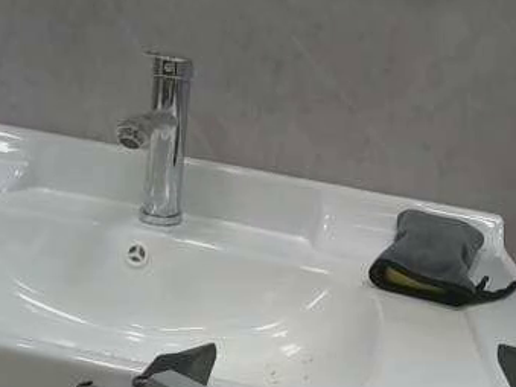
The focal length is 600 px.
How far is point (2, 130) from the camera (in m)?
0.750
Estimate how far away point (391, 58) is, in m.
0.710
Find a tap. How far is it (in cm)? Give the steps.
Pixel: (162, 198)
Edge pixels: (145, 222), (158, 53)
Apparent size = sqrt((158 - 145)^2 + (222 - 53)^2) = 169 px
Real size: about 19.3 cm
Depth = focal length * real size / apparent size = 600 * 19.3 / 169 = 68.5 cm
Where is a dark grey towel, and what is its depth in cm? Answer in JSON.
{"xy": [425, 264], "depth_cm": 58.1}
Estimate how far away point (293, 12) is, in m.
0.708
